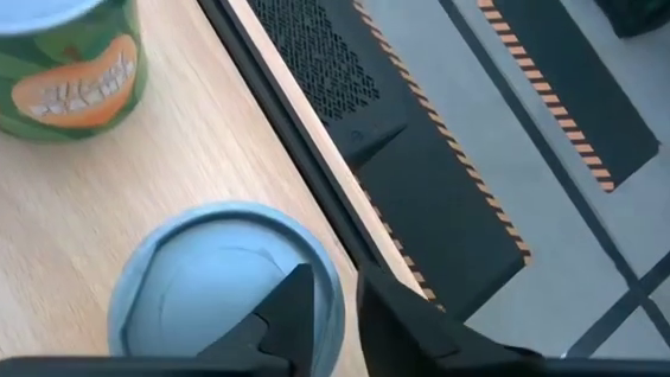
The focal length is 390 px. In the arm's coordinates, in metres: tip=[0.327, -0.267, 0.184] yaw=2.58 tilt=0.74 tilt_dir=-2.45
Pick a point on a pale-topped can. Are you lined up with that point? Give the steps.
Pale-topped can: pixel (70, 89)
Spot straight below the gripper: (332, 285)
Error right in the picture ≈ -0.079 m
Error up in the picture ≈ 0.054 m
Picture right, in the arm's axes = (cos(yaw), sin(yaw)) = (cos(2.58), sin(2.58)) = (-0.846, 0.533)
Picture up, in the arm's axes = (-sin(yaw), cos(yaw)) = (-0.533, -0.846)
Move = error right · picture right + error up · picture up = -0.079 · (-0.846, 0.533) + 0.054 · (-0.533, -0.846) = (0.038, -0.088) m
New position = tip + move = (0.327, -0.267) + (0.038, -0.088) = (0.365, -0.355) m
Length of the move = √(0.038² + (-0.088)²) = 0.096 m
Lined up (within 0.02 m)? 0.096 ≥ 0.02, so no
